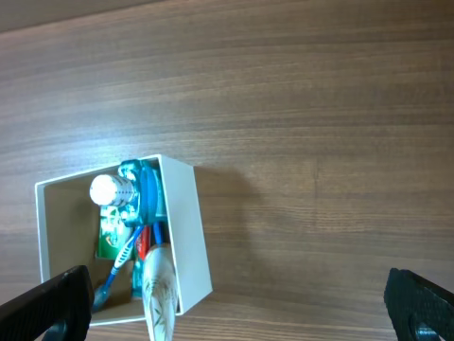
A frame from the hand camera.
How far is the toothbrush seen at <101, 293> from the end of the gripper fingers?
approx. 43.9 cm
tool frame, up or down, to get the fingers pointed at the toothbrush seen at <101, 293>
down
